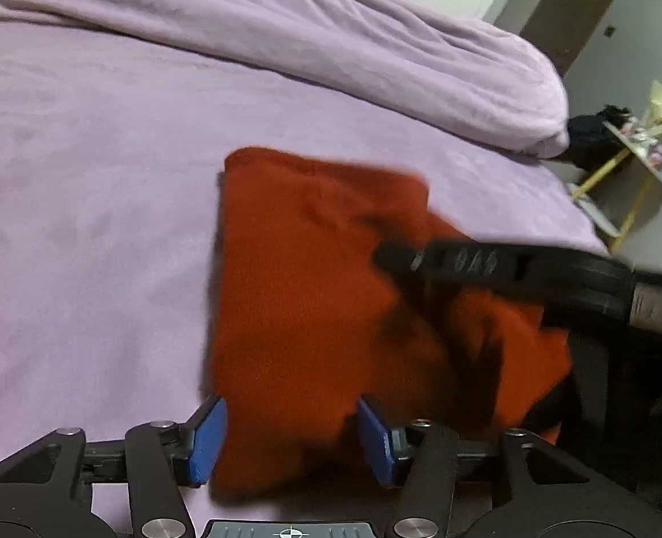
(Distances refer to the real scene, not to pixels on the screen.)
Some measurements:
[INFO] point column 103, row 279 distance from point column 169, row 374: 7.4 centimeters.
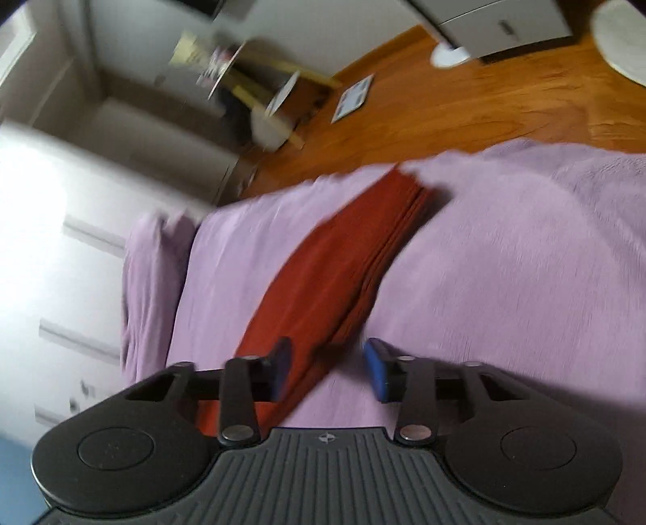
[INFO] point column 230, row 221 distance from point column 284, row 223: 26.7 centimeters.
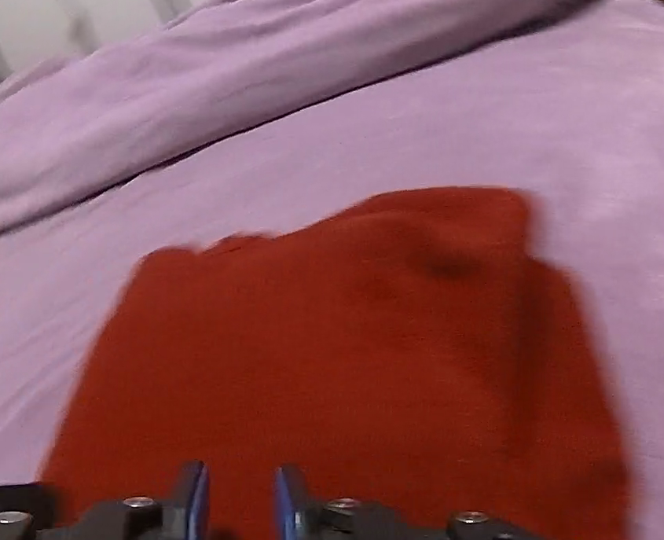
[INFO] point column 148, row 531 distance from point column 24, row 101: 92.5 centimeters.
